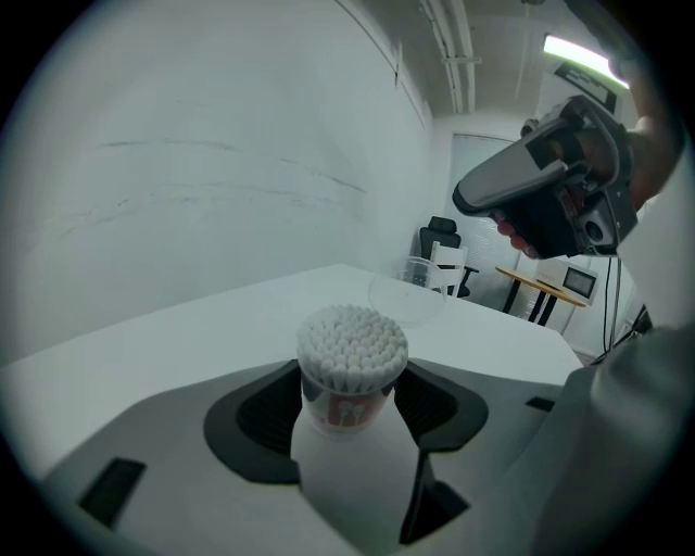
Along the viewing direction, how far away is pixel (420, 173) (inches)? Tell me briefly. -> The z-distance from the camera to pixel (420, 173) is 57.8 in.
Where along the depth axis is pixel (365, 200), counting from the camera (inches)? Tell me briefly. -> Measured from the camera, pixel (365, 200) is 33.2 in away.
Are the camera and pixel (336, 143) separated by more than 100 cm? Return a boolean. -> False
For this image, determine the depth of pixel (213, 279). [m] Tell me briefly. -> The z-distance from the camera to pixel (213, 279) is 0.369 m.
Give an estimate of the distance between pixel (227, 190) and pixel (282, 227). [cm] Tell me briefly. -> A straight line from pixel (227, 190) to pixel (282, 227) would be 20.5 cm long.
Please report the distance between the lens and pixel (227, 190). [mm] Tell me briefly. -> The z-distance from the camera to pixel (227, 190) is 336 mm.
